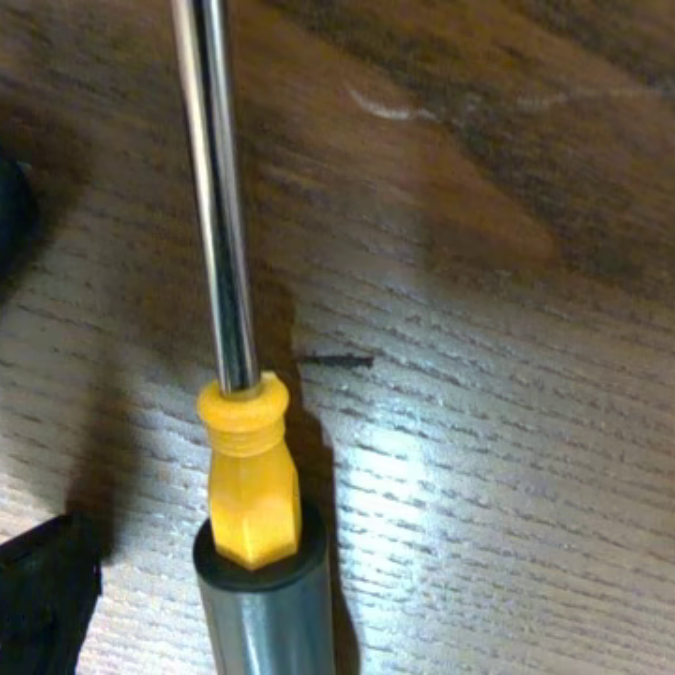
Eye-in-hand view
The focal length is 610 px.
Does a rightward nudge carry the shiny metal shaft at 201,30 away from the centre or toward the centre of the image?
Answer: toward the centre
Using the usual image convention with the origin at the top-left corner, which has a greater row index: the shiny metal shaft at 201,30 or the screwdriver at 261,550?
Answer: the screwdriver
